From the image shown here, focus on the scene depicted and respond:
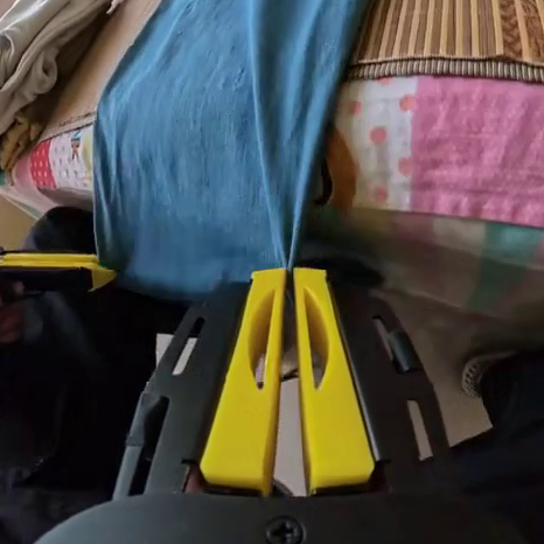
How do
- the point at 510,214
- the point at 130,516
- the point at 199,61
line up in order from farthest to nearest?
the point at 199,61 → the point at 510,214 → the point at 130,516

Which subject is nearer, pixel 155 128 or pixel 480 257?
pixel 480 257

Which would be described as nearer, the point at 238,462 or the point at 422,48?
the point at 238,462

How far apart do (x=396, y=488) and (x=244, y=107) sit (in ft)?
0.613

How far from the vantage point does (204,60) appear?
0.643 ft

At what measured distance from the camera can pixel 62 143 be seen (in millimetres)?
340

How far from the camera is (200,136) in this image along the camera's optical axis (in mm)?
193

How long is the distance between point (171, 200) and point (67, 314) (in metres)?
0.207

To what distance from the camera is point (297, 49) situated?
0.158 metres

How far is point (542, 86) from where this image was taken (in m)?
0.101

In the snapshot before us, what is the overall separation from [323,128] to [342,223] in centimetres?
5.7

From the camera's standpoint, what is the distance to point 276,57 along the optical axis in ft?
0.535

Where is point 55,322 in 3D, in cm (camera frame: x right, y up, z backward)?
(-23.6, -5.4, -31.0)

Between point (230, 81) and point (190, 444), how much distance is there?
7.56 inches

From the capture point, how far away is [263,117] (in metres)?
0.160

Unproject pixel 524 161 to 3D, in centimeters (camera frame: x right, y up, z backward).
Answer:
(11.0, 4.9, -11.3)

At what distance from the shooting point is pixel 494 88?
0.374ft

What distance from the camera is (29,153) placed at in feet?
1.379

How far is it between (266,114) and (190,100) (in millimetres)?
68

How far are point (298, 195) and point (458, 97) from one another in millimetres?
89

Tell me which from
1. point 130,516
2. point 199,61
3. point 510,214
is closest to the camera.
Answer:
point 130,516

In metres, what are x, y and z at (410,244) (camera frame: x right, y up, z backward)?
(0.077, 0.016, -0.172)

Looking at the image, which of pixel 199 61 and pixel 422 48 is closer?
pixel 422 48
